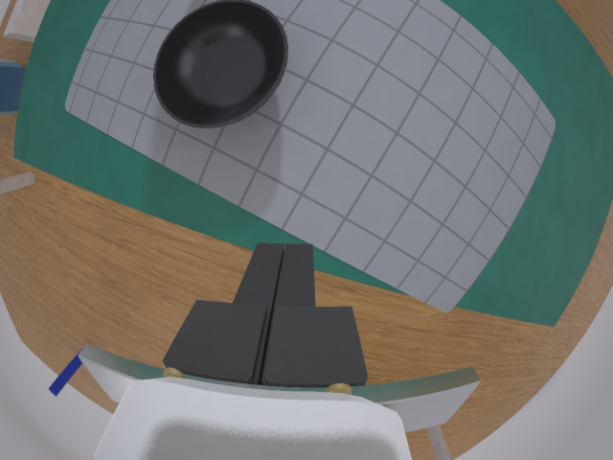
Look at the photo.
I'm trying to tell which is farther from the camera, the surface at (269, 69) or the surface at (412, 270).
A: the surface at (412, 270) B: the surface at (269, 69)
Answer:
A: the surface at (412, 270)
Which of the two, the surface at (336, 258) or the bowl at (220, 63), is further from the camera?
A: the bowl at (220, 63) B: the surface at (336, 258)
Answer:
B: the surface at (336, 258)
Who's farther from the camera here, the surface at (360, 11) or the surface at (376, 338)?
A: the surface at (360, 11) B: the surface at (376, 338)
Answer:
B: the surface at (376, 338)
